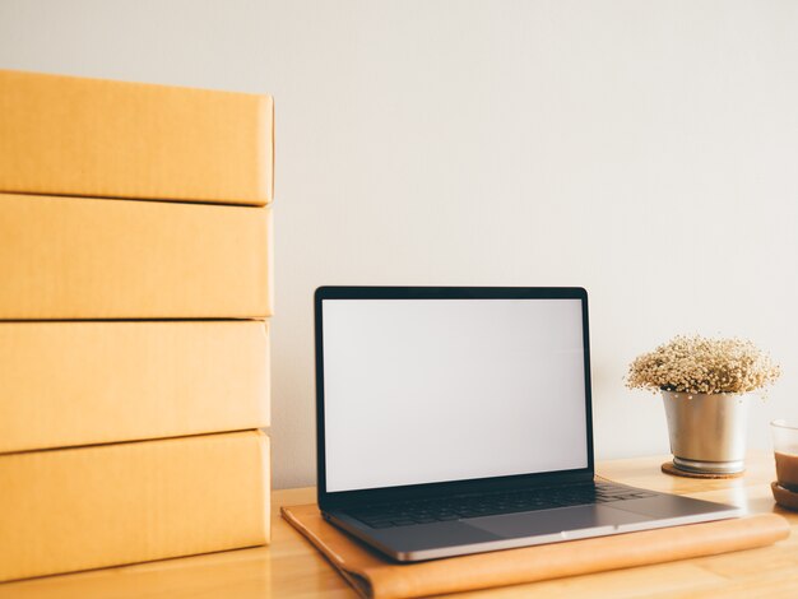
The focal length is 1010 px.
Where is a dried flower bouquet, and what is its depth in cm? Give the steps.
Position in the image: (703, 367)
Endpoints: (629, 368), (778, 366)
Apparent size = √((778 − 629)² + (368 − 366)²) = 149 px
True size ≈ 15.9 cm
Distance = focal length × true size / apparent size = 1010 × 15.9 / 149 = 107.8 cm
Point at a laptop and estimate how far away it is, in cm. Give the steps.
Position in the image: (468, 421)
Endpoints: (319, 352), (732, 516)
Apparent size = √((732 − 319)² + (516 − 352)²) = 444 px
True size ≈ 41.6 cm
Distance = focal length × true size / apparent size = 1010 × 41.6 / 444 = 94.6 cm
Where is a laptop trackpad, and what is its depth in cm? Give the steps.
Position in the image: (555, 521)
Endpoints: (463, 523), (649, 516)
Apparent size = √((649 − 463)² + (523 − 516)²) = 186 px
True size ≈ 15.4 cm
Distance = focal length × true size / apparent size = 1010 × 15.4 / 186 = 83.6 cm
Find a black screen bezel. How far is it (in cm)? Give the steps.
Position in the image: (457, 484)
Endpoints: (316, 431), (589, 354)
Apparent size = √((589 − 316)² + (431 − 354)²) = 284 px
True size ≈ 26.5 cm
Distance = focal length × true size / apparent size = 1010 × 26.5 / 284 = 94.2 cm
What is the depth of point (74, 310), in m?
0.784
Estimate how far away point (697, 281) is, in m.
1.273
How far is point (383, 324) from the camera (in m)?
0.946
